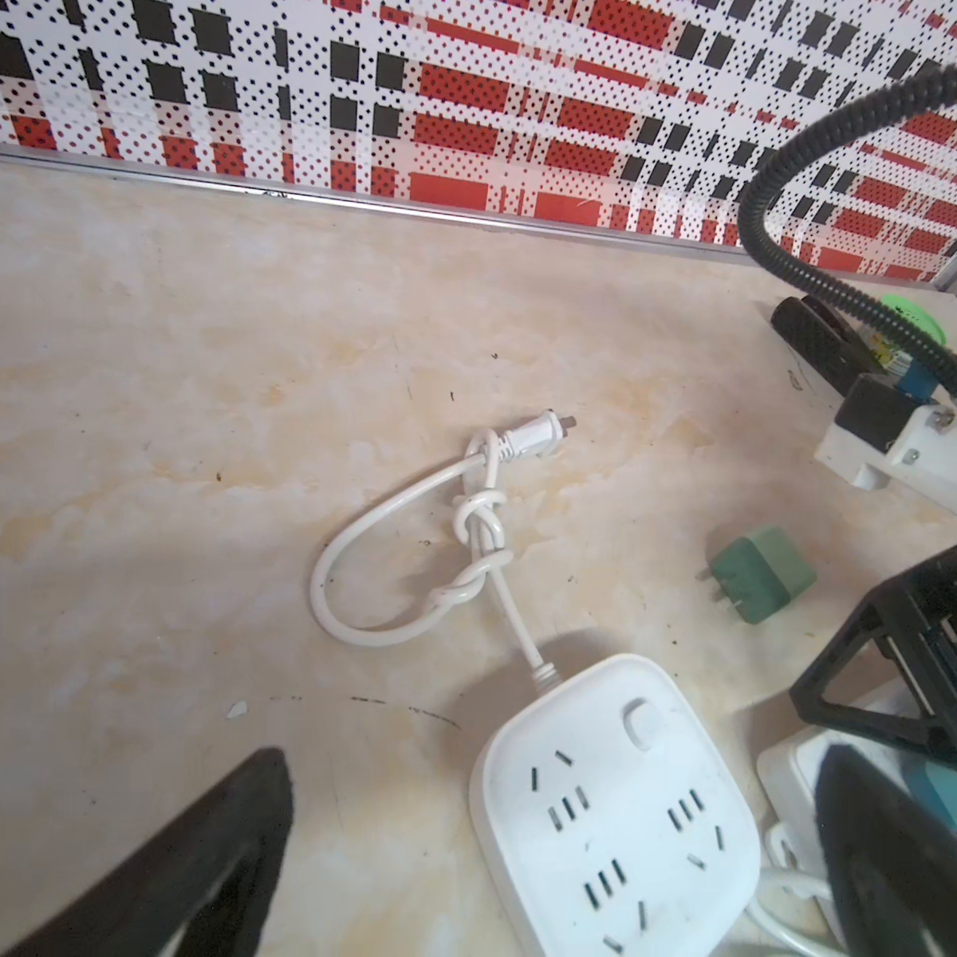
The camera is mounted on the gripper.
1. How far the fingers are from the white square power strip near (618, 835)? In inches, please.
5
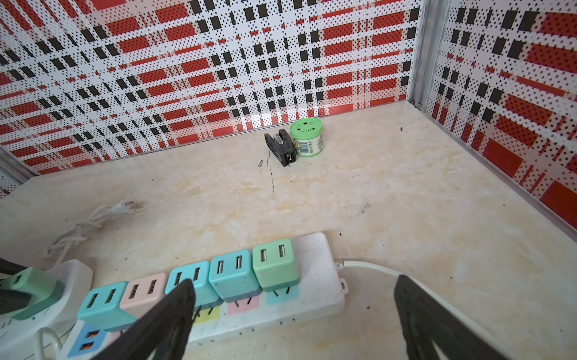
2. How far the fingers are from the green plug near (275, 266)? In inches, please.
4
